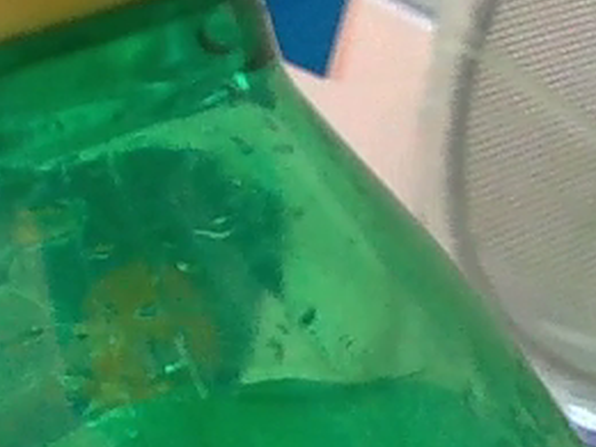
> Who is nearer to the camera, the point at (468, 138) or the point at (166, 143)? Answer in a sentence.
The nearer to the camera, of the point at (468, 138) and the point at (166, 143), is the point at (166, 143).
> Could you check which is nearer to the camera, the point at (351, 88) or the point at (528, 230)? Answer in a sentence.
In this photo, of the point at (351, 88) and the point at (528, 230), the one closer to the camera is the point at (528, 230).
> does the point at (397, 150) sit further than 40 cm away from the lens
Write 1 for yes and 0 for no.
1
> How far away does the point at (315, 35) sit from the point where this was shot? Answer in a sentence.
Seen from the camera, the point at (315, 35) lies at a depth of 90.8 cm.
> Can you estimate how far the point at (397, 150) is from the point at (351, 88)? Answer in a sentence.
Going straight from the point at (351, 88) to the point at (397, 150) covers 8.1 cm.
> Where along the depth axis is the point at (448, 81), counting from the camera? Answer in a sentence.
The camera is separated from the point at (448, 81) by 36.6 cm.
